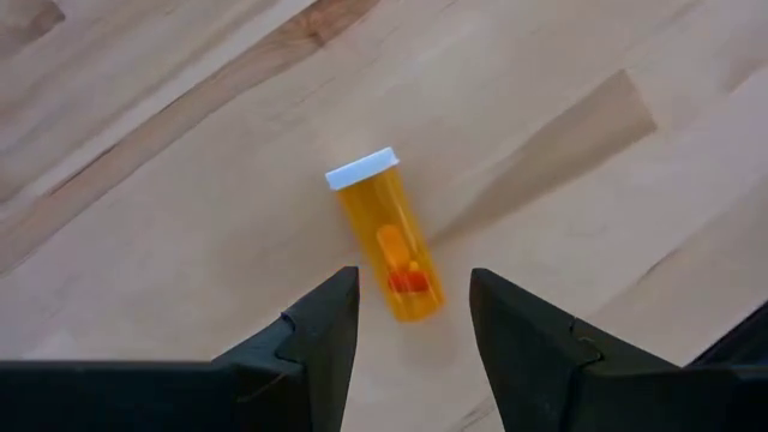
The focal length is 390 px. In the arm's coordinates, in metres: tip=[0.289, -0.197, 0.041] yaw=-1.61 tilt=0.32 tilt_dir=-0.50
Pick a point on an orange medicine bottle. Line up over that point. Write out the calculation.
Orange medicine bottle: at (387, 234)
Where the gripper would land: (397, 261)
Error right in the picture ≈ -0.003 m
Error up in the picture ≈ 0.010 m
Picture right, in the arm's axes = (cos(yaw), sin(yaw)) = (cos(-1.61), sin(-1.61)) = (-0.039, -0.999)
Picture up, in the arm's axes = (-sin(yaw), cos(yaw)) = (0.999, -0.039)
Move = error right × picture right + error up × picture up = -0.003 × (-0.039, -0.999) + 0.010 × (0.999, -0.039) = (0.010, 0.003) m
Target = tip + move = (0.289, -0.197) + (0.010, 0.003) = (0.299, -0.194) m
Distance to move = √(0.010² + 0.003²) = 0.010 m
Lined up already (within 0.02 m)? 0.010 < 0.02, so yes
